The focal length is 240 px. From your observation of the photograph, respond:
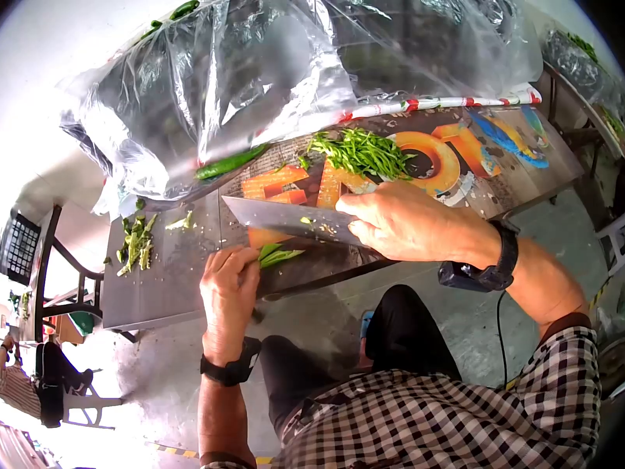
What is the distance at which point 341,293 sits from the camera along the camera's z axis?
1.002 m

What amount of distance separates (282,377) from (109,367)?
61.31 inches

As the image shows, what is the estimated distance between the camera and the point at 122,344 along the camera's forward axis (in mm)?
1075

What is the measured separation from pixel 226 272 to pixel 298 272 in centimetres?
9.8

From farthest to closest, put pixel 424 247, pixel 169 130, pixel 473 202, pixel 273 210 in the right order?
pixel 169 130 > pixel 473 202 > pixel 273 210 > pixel 424 247

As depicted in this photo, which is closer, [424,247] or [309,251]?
[424,247]

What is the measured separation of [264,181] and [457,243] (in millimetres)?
315

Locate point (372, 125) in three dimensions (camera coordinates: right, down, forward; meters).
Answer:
(0.113, -0.202, 0.405)

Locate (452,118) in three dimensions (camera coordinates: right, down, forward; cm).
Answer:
(29.0, -23.9, 39.0)

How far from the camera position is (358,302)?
985mm

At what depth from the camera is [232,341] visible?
0.835ft

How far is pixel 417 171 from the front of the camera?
1.138ft

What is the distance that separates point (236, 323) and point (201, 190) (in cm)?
26.9

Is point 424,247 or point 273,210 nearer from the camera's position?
point 424,247

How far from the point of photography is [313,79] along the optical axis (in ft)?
0.934

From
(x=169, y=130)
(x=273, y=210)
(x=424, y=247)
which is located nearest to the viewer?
(x=424, y=247)

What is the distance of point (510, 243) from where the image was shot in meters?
0.154

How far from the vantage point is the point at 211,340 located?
0.834 ft

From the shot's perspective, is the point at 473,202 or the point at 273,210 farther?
the point at 473,202

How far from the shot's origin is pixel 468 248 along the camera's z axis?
16.5cm

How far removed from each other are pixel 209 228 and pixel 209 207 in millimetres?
44

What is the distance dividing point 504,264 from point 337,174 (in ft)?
0.905

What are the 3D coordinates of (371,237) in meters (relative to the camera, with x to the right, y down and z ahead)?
(0.056, 0.003, 0.222)
